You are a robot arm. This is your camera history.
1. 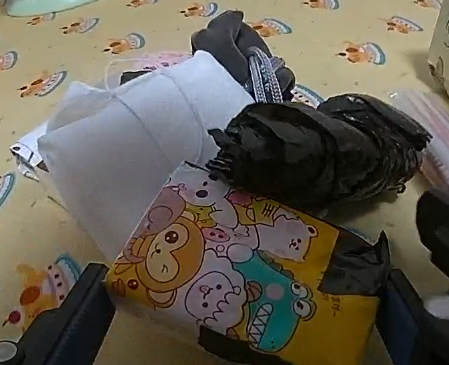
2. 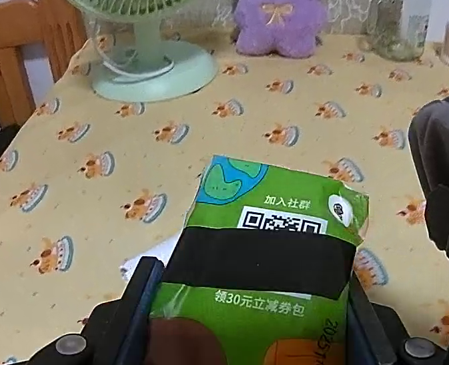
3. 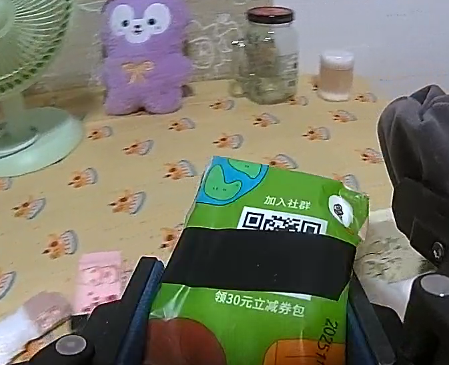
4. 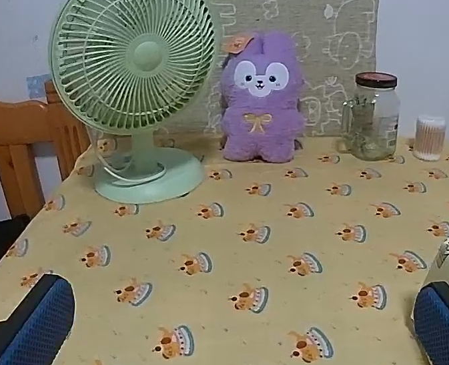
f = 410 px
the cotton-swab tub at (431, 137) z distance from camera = 652 millimeters
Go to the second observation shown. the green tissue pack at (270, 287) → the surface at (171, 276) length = 27 millimeters
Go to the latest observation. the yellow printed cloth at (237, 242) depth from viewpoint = 484 millimeters
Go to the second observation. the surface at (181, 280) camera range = 104 millimeters
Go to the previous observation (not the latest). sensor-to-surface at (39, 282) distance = 342 millimeters
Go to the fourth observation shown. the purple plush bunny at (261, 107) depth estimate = 659 millimeters
